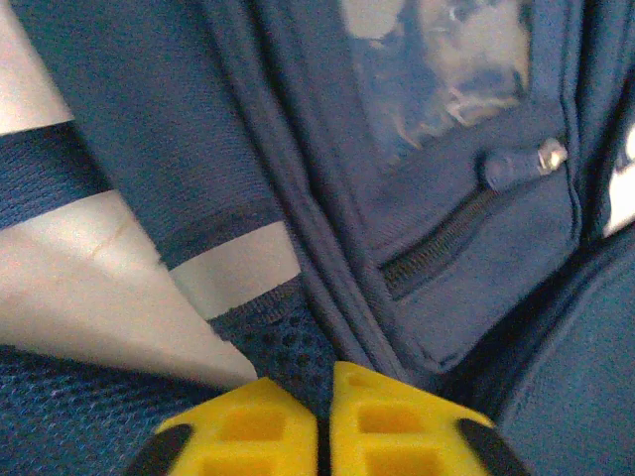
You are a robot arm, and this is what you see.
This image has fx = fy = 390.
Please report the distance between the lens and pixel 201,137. Approximately 74 mm.
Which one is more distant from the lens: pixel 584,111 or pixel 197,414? Pixel 584,111 is the farther one.
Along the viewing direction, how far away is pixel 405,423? Roughly 71 mm from the viewpoint.
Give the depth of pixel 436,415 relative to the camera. Its depth is about 66 mm.
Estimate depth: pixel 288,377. About 72 mm.
